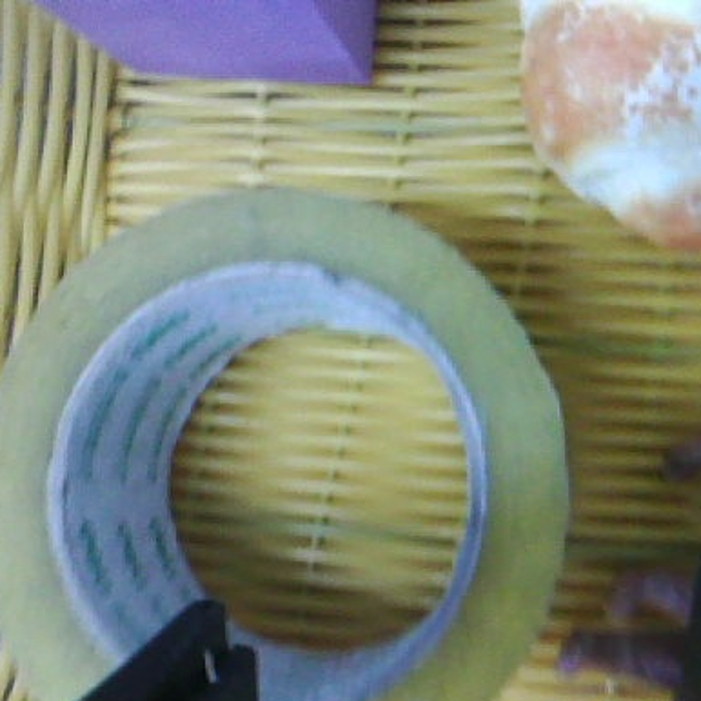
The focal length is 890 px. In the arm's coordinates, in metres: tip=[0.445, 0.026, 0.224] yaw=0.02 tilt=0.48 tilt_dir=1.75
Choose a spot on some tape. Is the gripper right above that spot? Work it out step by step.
Tape: pixel (108, 373)
Spot straight below the gripper: (487, 621)
Error right in the picture ≈ -0.071 m
Error up in the picture ≈ 0.047 m
Picture right, in the arm's axes = (cos(yaw), sin(yaw)) = (cos(0.02), sin(0.02)) = (1.000, 0.020)
Picture up, in the arm's axes = (-sin(yaw), cos(yaw)) = (-0.020, 1.000)
Move = error right · picture right + error up · picture up = -0.071 · (1.000, 0.020) + 0.047 · (-0.020, 1.000) = (-0.072, 0.046) m
New position = tip + move = (0.445, 0.026) + (-0.072, 0.046) = (0.373, 0.072) m
Length of the move = √((-0.072)² + 0.046²) = 0.085 m
Lined up (within 0.02 m)? 0.085 ≥ 0.02, so no
